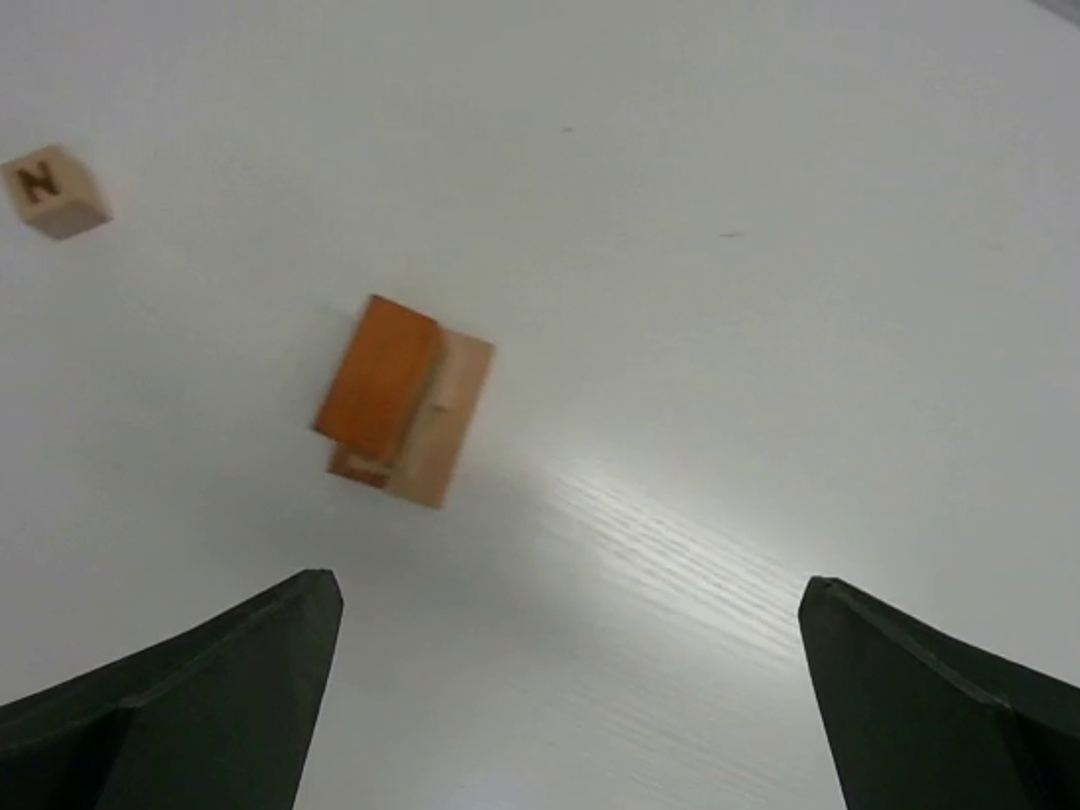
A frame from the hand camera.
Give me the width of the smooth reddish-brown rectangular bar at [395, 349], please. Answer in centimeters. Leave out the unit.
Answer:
3
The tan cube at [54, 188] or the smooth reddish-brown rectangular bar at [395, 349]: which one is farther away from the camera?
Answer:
tan cube
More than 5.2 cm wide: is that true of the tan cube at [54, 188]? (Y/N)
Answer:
N
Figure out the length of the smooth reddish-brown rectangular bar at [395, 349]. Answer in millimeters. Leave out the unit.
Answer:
60
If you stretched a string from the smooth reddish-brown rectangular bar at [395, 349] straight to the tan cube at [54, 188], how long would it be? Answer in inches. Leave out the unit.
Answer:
8
